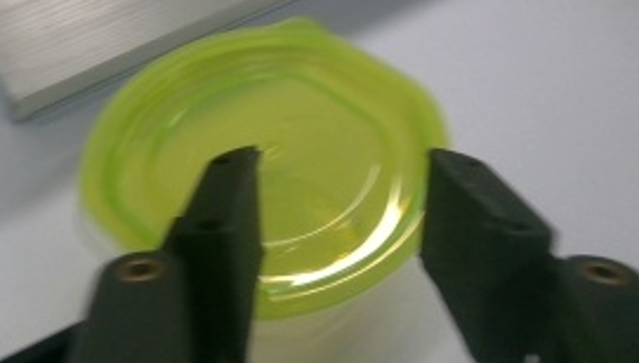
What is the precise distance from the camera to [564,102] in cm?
26.0

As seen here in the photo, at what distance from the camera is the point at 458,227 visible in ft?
0.312

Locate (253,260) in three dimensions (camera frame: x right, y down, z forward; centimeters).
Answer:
(-1.3, 1.5, 9.7)

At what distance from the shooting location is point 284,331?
0.181 m

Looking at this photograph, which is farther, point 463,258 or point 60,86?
point 60,86

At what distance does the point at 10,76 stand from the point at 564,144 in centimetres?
25.6

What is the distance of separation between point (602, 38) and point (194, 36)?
8.79 inches

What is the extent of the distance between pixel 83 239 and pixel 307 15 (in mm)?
169

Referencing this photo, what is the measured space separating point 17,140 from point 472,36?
0.235 meters

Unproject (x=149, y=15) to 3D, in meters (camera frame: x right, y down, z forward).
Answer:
(-0.085, -0.083, 0.259)

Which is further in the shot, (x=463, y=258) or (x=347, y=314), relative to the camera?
(x=347, y=314)

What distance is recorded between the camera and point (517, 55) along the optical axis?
27.9 cm

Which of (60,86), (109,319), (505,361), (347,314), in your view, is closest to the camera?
(109,319)

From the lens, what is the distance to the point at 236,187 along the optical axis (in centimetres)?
9.5

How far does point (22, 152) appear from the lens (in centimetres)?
22.2

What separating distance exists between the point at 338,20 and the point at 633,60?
0.161m

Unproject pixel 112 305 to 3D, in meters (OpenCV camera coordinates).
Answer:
(-0.028, 0.017, 0.068)

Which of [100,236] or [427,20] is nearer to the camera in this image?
[100,236]

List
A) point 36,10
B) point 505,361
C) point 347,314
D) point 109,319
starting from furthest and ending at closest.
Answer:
1. point 36,10
2. point 347,314
3. point 505,361
4. point 109,319

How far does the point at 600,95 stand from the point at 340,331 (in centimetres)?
18.5

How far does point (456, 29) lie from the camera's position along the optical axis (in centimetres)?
28.9

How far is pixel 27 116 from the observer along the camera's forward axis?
8.98 inches

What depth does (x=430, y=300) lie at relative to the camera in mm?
191
